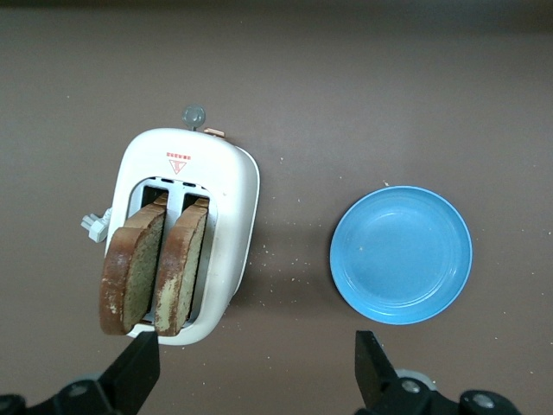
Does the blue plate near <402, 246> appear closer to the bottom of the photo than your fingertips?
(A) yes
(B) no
(B)
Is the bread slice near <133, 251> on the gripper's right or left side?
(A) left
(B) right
(A)
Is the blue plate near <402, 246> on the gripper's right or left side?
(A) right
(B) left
(A)
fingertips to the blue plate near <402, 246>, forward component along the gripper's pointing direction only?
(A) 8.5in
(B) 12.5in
(B)
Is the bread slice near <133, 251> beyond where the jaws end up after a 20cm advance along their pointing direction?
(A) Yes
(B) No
(B)
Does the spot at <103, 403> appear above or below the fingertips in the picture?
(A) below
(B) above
(A)
